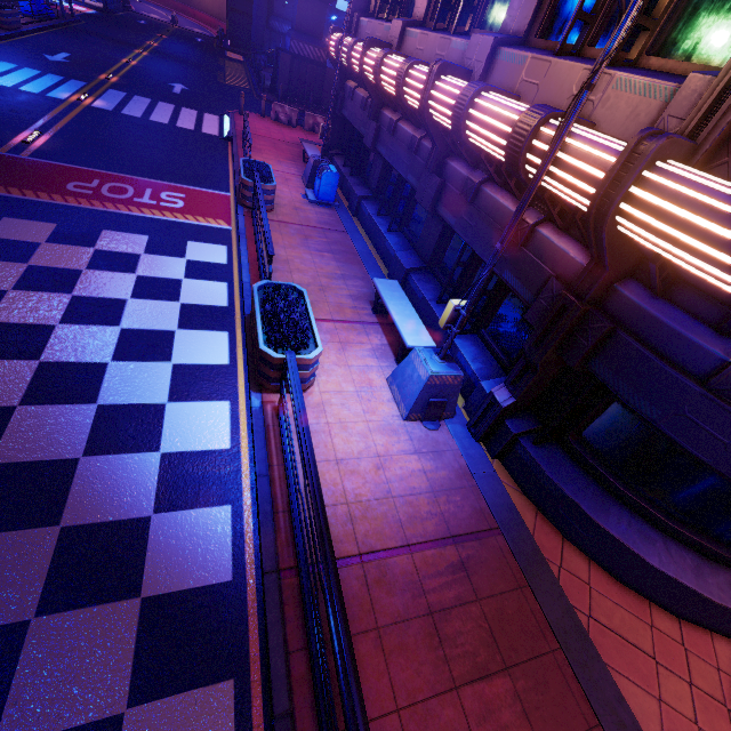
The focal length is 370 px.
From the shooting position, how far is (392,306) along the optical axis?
26.2ft

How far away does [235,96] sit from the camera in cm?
2434

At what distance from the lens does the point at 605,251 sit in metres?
4.33

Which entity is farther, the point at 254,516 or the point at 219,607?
the point at 254,516

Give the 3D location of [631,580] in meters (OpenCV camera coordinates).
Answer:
(3.84, 3.11, 5.29)

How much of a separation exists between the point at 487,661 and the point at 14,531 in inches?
216

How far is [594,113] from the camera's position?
4973mm

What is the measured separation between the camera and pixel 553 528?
19.0 feet

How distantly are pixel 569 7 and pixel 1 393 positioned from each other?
1074cm

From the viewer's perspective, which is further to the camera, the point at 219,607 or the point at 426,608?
the point at 426,608

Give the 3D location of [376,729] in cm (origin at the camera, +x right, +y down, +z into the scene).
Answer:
(10, 350, 352)

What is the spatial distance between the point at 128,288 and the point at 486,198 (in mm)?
7323

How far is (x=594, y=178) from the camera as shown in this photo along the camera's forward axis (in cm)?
407

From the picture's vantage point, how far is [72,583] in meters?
3.84

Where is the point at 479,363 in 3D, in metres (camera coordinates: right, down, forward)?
(2.28, -0.03, 7.34)

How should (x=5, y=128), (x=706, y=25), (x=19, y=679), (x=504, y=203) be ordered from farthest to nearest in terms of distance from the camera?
1. (x=5, y=128)
2. (x=504, y=203)
3. (x=706, y=25)
4. (x=19, y=679)

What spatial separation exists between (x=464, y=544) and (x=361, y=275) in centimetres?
730

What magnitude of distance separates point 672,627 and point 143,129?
20896 millimetres

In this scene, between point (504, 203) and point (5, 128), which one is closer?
point (504, 203)

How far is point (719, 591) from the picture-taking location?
4.92 metres

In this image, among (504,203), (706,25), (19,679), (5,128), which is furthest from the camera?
(5,128)

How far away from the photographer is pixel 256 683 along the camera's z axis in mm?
3664

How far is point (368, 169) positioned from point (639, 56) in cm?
1067
